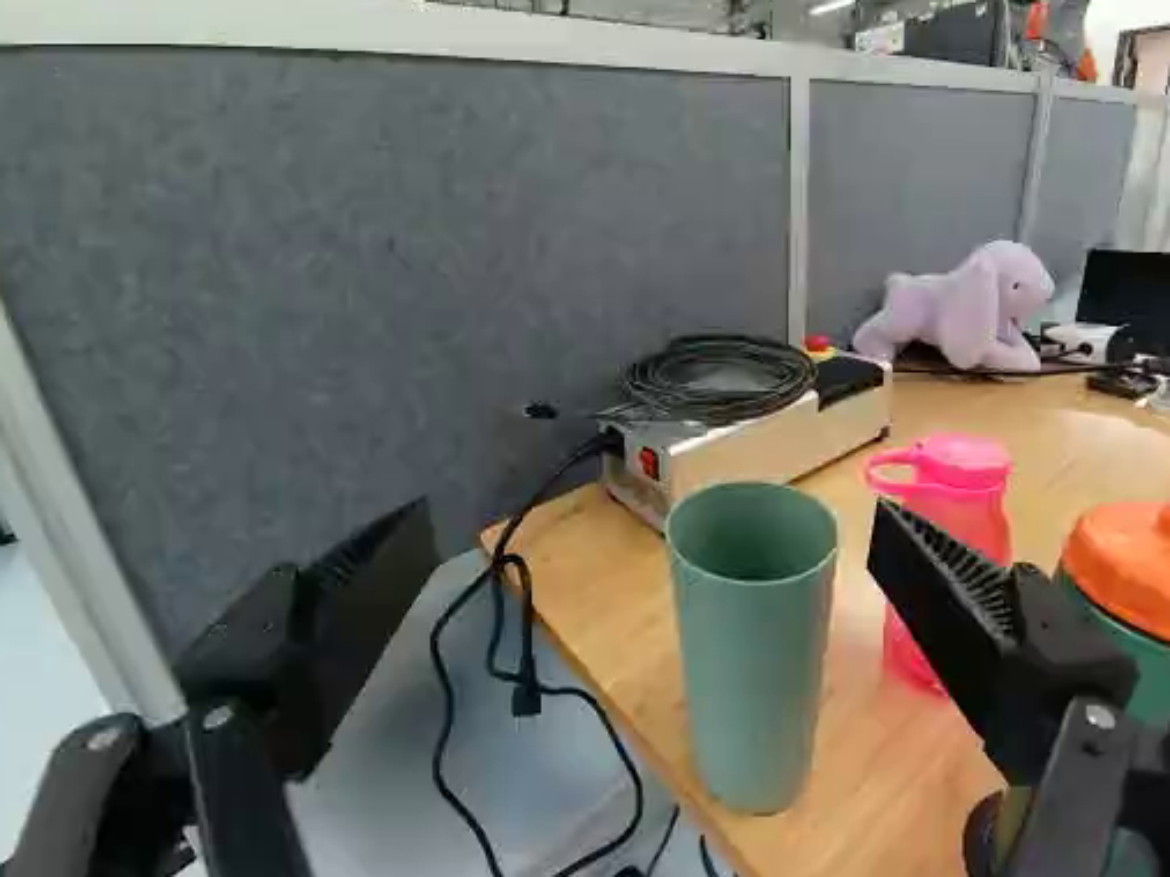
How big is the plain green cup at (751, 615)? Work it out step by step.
Actual size ~ 17.4 cm
Edge pixels: (751, 484), (751, 811)
Size in the image = 811 - 484 = 327 px
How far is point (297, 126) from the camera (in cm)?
43.0
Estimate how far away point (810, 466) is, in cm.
61.9
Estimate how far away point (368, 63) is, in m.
0.450
